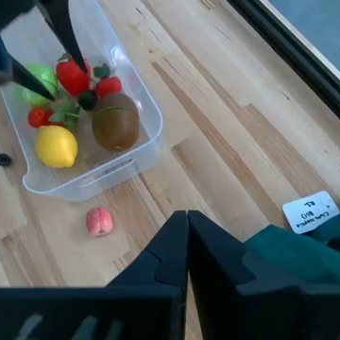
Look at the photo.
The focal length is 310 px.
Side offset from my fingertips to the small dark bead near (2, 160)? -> Left: 20.3 cm.
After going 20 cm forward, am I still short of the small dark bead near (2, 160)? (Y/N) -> Y.
